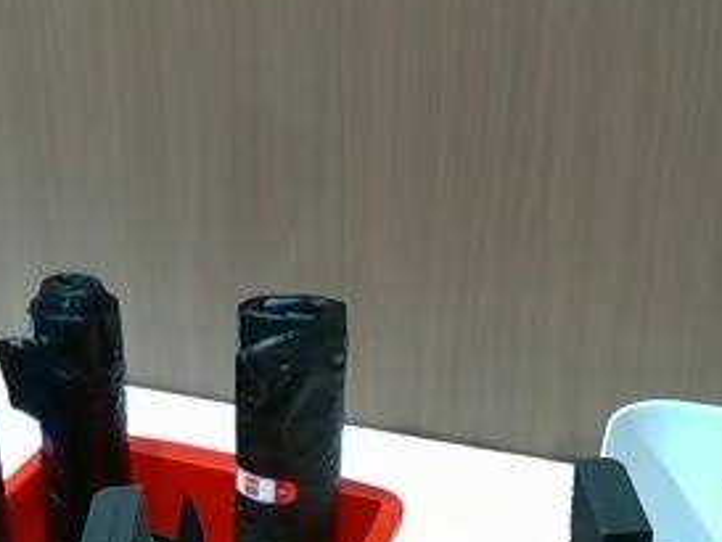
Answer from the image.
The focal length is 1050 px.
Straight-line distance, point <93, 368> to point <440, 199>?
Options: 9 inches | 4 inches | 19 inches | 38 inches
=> 9 inches
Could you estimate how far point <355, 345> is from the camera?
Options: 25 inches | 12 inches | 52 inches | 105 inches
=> 25 inches
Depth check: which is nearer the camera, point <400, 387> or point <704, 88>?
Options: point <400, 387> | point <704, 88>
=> point <704, 88>
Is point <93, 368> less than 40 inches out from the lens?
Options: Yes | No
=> Yes
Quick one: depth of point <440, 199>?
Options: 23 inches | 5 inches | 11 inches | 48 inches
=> 23 inches
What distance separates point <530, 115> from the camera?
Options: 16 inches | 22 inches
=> 22 inches
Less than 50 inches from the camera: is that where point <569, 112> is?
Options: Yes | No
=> Yes
